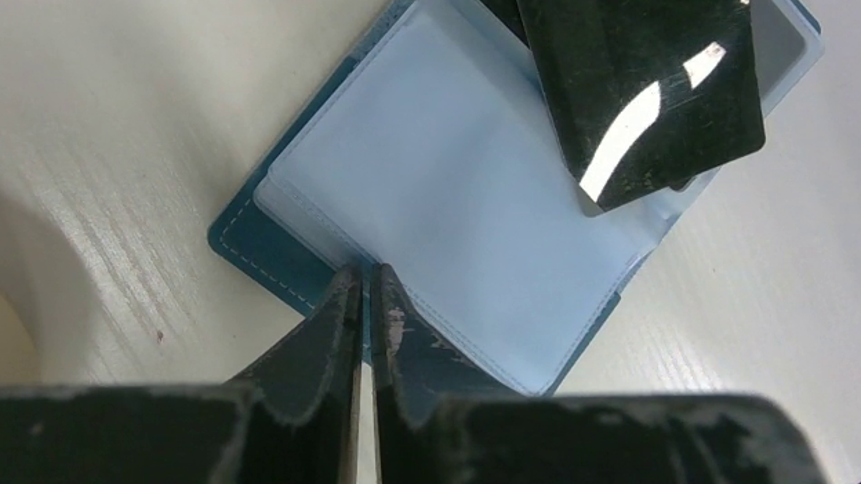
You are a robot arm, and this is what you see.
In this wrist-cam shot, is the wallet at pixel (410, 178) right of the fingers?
yes
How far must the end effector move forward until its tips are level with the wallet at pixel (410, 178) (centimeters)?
2.0
